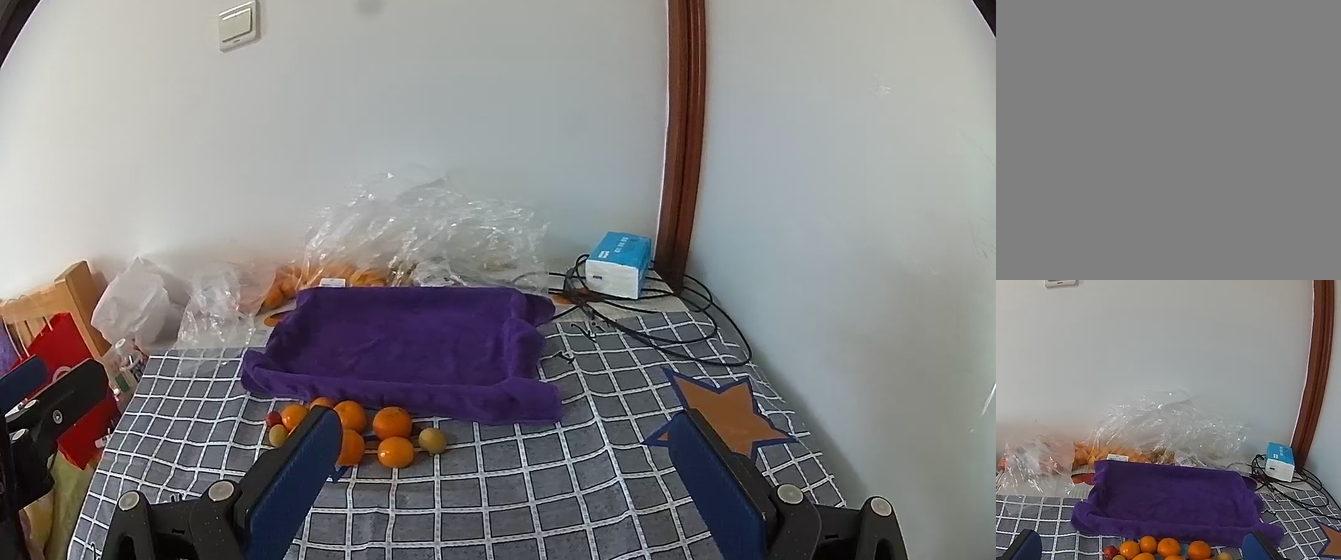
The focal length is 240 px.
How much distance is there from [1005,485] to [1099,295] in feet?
1.69

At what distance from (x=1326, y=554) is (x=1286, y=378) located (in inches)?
21.68

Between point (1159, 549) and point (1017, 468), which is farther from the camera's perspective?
point (1017, 468)

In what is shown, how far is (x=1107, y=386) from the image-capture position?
63.9 centimetres

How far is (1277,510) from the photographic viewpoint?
503 millimetres

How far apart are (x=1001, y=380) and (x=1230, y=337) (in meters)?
0.66

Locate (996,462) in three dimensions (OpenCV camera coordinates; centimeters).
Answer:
(-54.9, 11.7, 62.6)

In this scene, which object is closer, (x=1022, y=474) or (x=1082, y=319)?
(x=1022, y=474)

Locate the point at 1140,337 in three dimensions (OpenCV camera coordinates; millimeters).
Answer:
(-69, -221, 616)

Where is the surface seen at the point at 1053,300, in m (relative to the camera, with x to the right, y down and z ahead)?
(-0.287, -0.331, 0.533)

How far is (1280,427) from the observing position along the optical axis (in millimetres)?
788

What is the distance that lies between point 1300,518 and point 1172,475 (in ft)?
1.10

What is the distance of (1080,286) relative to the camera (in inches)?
21.15

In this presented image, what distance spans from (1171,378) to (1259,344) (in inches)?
11.66

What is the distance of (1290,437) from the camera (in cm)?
81.1

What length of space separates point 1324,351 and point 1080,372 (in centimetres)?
76.7

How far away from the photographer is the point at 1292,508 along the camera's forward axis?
20.39 inches

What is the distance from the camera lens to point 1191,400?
0.69 meters

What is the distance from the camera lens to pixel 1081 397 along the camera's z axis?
633mm

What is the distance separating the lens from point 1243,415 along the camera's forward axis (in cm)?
74.5

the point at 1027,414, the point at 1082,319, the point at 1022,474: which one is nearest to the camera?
the point at 1022,474

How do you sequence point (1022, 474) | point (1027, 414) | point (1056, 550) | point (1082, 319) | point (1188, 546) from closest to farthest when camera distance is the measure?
point (1056, 550) < point (1188, 546) < point (1022, 474) < point (1082, 319) < point (1027, 414)

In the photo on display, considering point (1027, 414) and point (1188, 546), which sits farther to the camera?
point (1027, 414)
